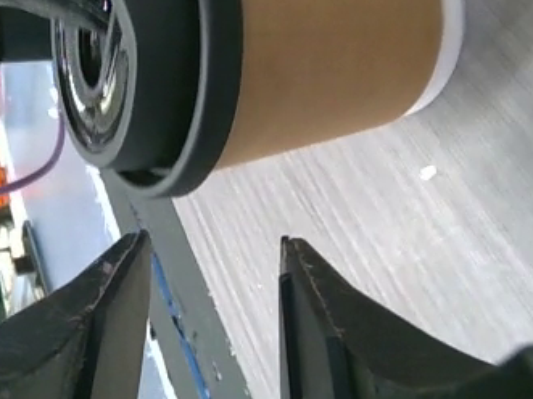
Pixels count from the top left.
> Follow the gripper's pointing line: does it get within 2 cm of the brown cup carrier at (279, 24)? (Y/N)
N
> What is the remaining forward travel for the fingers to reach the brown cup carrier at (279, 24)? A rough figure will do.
~4 cm
